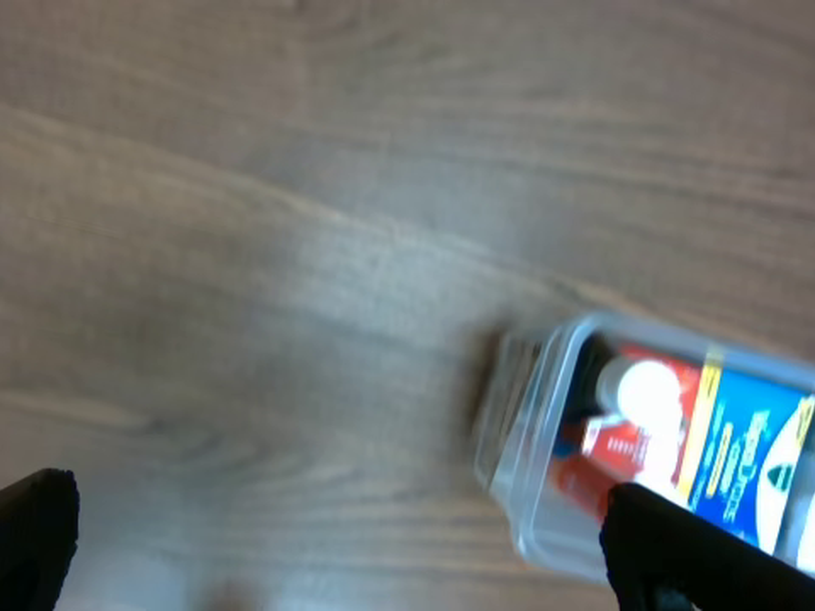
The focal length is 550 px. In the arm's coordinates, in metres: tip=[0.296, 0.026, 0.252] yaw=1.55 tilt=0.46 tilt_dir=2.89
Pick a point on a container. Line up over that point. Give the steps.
Container: at (768, 404)
Spot straight below the gripper: (290, 356)
Offset right in the image ≈ 0.305 m
Offset up in the image ≈ -0.027 m
Image right, in the arm's axes = (cos(yaw), sin(yaw)) = (cos(1.55), sin(1.55)) = (0.021, 1.000)
Image up, in the arm's axes = (-sin(yaw), cos(yaw)) = (-1.000, 0.021)
Move = offset right * image right + offset up * image up = 0.305 * (0.021, 1.000) + (-0.027) * (-1.000, 0.021) = (0.033, 0.304) m
Goal = tip + move = (0.296, 0.026) + (0.033, 0.304) = (0.329, 0.330) m
Distance to move = sqrt(0.033^2 + 0.304^2) = 0.306 m
Already lined up (within 0.02 m)? 0.306 >= 0.02, so no
